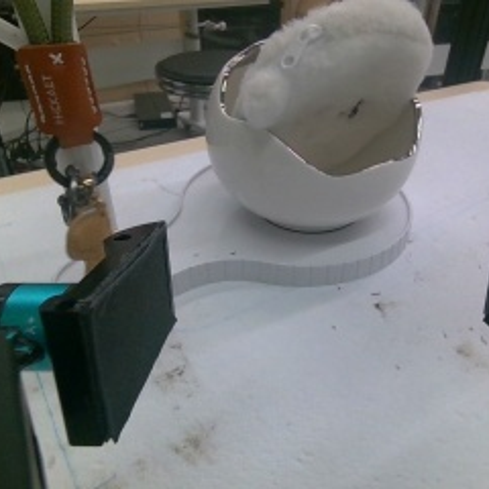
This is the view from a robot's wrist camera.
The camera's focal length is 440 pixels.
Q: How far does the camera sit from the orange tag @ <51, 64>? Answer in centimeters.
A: approx. 17 cm
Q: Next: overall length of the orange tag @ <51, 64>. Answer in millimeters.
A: approx. 41 mm
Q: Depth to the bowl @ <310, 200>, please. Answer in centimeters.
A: approx. 25 cm
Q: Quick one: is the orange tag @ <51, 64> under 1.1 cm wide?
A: no
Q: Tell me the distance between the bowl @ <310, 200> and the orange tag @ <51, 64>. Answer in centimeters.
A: approx. 14 cm
